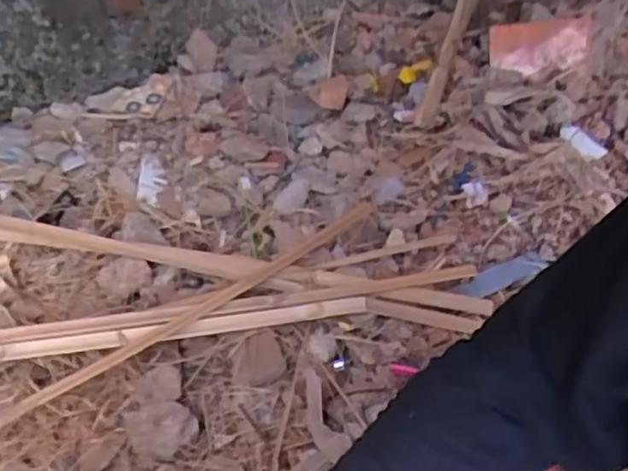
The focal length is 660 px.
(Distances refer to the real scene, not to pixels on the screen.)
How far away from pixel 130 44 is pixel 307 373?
813 millimetres

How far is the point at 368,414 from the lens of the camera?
852mm

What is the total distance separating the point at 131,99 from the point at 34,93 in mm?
198

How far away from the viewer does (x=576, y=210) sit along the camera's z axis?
1.116 m

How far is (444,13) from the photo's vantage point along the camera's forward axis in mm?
1571

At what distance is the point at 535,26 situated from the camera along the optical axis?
1335mm

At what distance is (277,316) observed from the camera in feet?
3.000

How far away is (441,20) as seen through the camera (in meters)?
1.540

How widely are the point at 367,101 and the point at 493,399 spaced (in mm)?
927

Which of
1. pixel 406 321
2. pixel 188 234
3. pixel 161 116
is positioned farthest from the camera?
pixel 161 116

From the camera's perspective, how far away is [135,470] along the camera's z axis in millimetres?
804

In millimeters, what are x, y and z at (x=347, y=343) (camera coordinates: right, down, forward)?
(45, 148, 916)

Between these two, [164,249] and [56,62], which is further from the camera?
[56,62]

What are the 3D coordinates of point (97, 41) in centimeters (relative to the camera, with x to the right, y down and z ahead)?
(-42.8, -38.3, 128.3)

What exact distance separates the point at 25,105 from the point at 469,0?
1023 millimetres

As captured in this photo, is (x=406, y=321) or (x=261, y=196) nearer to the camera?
(x=406, y=321)

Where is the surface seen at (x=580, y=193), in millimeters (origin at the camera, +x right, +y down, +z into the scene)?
(447, -70, 1133)

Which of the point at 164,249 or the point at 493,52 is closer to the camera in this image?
the point at 164,249

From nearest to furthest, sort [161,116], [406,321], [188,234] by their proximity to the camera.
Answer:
[406,321] → [188,234] → [161,116]

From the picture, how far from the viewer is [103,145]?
1.225 meters

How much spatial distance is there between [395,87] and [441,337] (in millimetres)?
581

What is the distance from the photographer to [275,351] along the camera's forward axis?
35.61 inches

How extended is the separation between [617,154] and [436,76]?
349 millimetres
